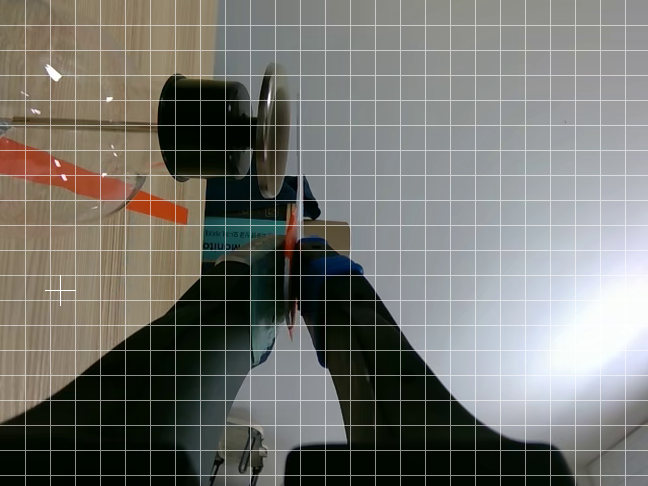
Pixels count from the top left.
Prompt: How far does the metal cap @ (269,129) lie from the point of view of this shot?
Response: around 5.2 inches

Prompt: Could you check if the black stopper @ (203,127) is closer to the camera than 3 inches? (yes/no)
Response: no

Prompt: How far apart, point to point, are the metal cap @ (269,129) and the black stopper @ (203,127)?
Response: around 0.9 inches

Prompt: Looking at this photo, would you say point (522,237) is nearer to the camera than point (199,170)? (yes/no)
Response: no

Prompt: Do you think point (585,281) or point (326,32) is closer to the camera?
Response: point (326,32)

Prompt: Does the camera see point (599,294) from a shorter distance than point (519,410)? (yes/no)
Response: yes

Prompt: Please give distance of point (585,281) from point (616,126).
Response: around 20.7 inches

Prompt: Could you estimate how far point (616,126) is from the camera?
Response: around 36.2 inches

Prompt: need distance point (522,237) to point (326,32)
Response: around 30.5 inches

